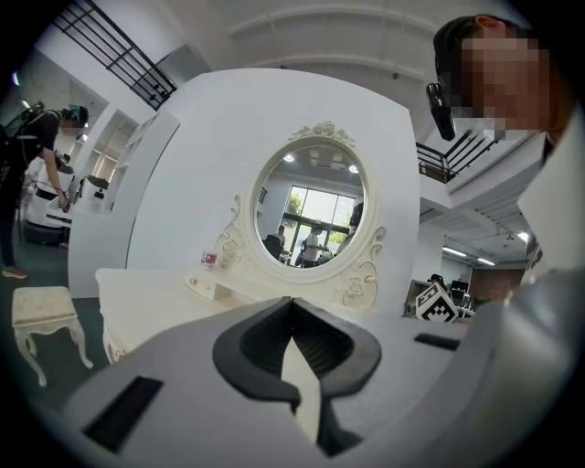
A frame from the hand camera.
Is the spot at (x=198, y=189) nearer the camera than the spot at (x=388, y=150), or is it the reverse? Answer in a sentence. Pretty sure it's the spot at (x=388, y=150).
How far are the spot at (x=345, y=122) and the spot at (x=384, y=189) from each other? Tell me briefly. roughly 41.2 cm
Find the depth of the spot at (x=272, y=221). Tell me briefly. 57.5 cm.
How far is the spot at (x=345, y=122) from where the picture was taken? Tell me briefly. Roughly 57.3 cm.
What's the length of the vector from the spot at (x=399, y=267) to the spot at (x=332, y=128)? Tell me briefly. roughly 65.2 cm
